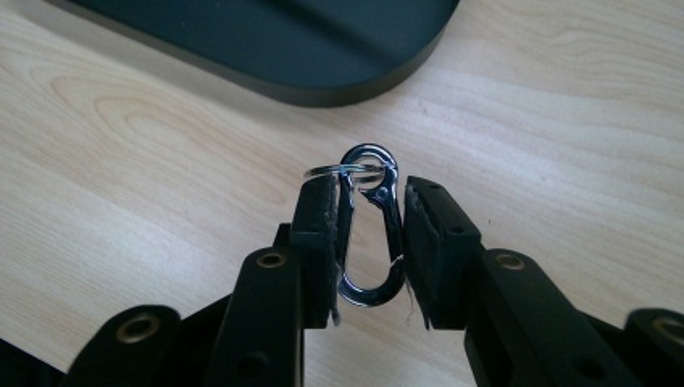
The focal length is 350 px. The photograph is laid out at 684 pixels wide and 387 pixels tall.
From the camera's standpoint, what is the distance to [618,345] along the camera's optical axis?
6.3 centimetres

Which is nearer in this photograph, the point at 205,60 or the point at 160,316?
the point at 160,316

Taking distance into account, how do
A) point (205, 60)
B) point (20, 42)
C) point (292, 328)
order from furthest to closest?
1. point (20, 42)
2. point (205, 60)
3. point (292, 328)

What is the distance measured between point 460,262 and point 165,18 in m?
0.216

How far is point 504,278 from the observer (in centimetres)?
6.8

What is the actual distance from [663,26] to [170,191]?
0.290 metres

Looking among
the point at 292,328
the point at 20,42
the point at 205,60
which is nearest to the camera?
the point at 292,328

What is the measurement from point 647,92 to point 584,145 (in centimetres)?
4.6

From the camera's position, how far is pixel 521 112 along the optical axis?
0.192m

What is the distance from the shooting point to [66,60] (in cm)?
20.5

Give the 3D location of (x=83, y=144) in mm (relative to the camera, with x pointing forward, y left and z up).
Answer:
(200, 149, 28)

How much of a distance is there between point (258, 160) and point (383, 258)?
8.7 centimetres

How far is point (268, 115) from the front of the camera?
198 millimetres

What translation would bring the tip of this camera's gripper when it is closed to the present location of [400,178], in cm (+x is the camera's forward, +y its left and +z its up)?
(7.9, -2.3, 1.5)

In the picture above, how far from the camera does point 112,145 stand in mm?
199

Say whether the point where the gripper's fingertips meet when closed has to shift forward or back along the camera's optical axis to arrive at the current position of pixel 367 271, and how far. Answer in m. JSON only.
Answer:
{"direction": "forward", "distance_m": 0.075}

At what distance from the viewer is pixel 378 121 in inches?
7.66

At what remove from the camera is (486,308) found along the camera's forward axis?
6.8 centimetres

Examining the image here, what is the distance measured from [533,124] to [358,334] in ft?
0.484

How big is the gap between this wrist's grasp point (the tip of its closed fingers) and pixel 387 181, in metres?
0.013

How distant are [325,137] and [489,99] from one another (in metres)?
0.094

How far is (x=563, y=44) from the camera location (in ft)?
0.640

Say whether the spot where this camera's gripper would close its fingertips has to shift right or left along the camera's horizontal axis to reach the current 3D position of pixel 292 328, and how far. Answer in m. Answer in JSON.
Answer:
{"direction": "left", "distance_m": 0.017}

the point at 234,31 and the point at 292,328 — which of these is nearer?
the point at 292,328

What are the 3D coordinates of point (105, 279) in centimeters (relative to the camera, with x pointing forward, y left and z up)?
(19.3, 13.0, -4.8)

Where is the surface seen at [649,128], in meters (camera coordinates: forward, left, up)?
(0.189, -0.167, 0.035)
